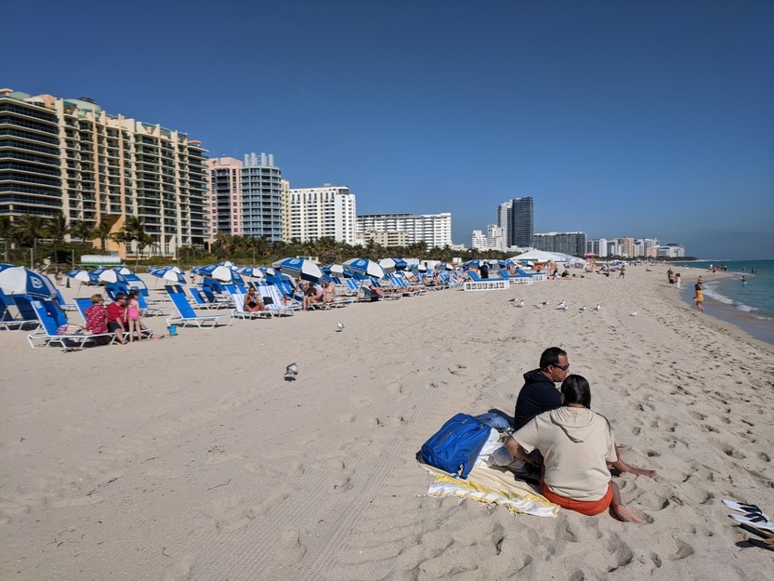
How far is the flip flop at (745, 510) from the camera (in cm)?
273.2
